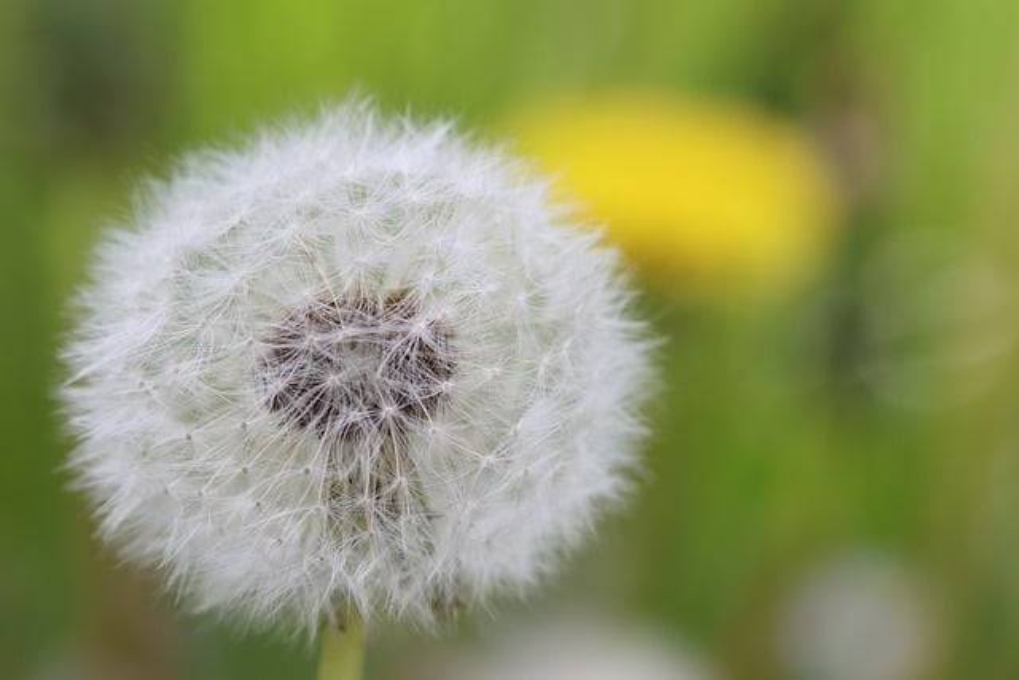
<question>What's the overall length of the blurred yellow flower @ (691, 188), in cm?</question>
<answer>Somewhere around 4.1 cm.</answer>
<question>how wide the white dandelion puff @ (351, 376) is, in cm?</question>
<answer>Approximately 4.2 cm.</answer>
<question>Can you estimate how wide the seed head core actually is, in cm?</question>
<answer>1.4 cm</answer>
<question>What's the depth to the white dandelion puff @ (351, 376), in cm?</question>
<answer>Looks like 16.4 cm.</answer>
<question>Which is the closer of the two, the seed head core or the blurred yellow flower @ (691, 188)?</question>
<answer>That would be the seed head core.</answer>
